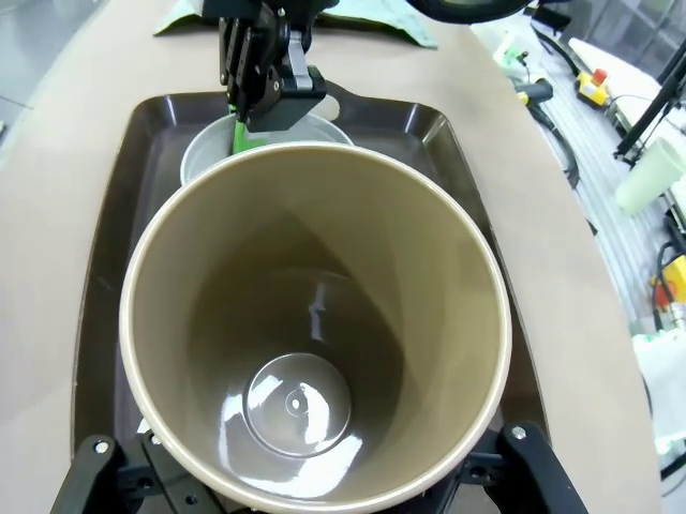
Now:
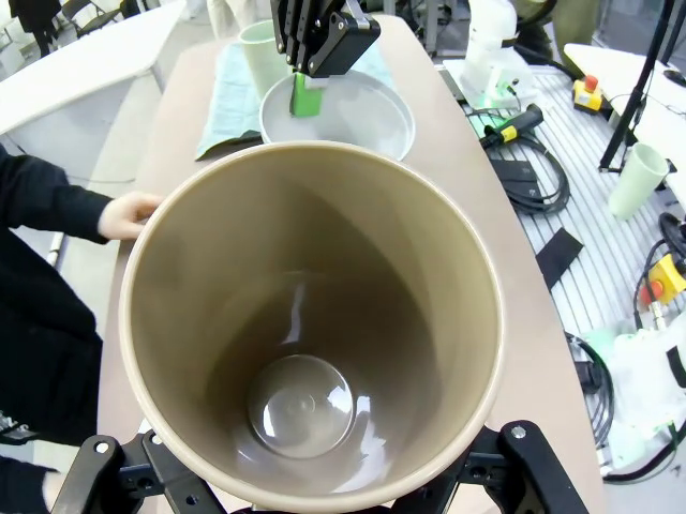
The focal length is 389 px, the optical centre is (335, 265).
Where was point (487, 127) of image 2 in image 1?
hidden
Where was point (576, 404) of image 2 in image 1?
[639, 406]
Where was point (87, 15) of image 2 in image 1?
out of view
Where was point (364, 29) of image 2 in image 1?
moved
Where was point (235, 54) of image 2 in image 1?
out of view
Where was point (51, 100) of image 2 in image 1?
out of view
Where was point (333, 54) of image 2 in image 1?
moved
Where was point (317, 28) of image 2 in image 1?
moved
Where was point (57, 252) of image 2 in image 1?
out of view
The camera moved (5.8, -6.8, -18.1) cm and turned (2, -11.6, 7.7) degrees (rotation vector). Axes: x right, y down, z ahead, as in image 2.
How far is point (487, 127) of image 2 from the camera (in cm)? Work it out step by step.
Match in image 1: hidden, so can't triangulate
Depth by eye: about 76.7 cm
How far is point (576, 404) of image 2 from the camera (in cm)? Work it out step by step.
Match in image 1: (639, 406)
Lens distortion: too large to triangulate
Depth by eye: about 37.6 cm
